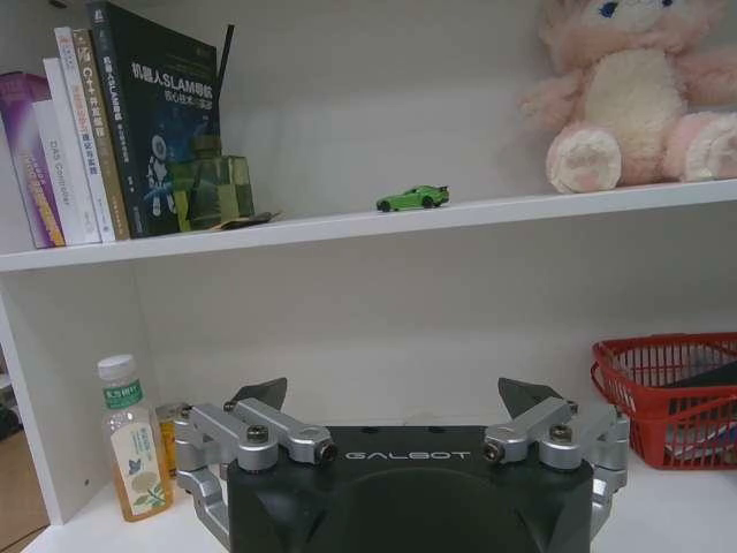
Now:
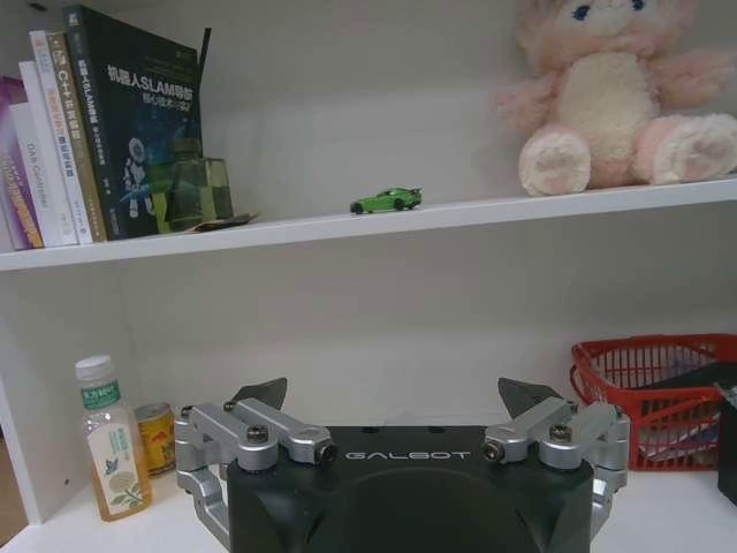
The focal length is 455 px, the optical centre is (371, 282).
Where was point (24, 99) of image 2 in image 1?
[48, 96]
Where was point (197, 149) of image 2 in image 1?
[219, 146]
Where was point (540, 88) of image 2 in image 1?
[566, 85]
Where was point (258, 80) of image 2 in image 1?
[278, 77]
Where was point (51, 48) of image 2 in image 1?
[75, 45]
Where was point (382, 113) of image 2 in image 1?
[403, 111]
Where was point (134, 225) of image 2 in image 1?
[156, 223]
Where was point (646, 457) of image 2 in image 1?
[673, 456]
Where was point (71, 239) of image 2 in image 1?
[94, 237]
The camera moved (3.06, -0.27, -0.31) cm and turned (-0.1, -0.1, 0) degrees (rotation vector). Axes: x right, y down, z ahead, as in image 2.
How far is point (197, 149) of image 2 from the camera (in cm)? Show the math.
Match in image 1: (219, 146)
Lens distortion: small
Corrected for the turn = (219, 146) rotated by (0.1, 0.1, 0) degrees = (220, 145)
Disparity in x = 220 − 197 = 23 px
Pixels from centre = 220 − 371 = -151 px
Depth = (focal length × move right − pixels from centre × move ahead) ÷ disparity = (455 × 3.06 − (-151) × (-0.31)) ÷ 23 = (1392.3 − 46.81) ÷ 23 = 1345.49 ÷ 23 = 58.5 cm
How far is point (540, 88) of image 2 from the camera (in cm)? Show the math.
Match in image 1: (566, 85)
Lens distortion: small
Corrected for the turn = (566, 85) rotated by (0.1, 0.1, 0) degrees = (567, 84)
Disparity in x = 567 − 540 = 27 px
Pixels from centre = 567 − 371 = 196 px
Depth = (focal length × move right − pixels from centre × move ahead) ÷ disparity = (455 × 3.06 − 196 × (-0.31)) ÷ 27 = (1392.3 − (-60.76)) ÷ 27 = 1453.06 ÷ 27 = 53.8 cm
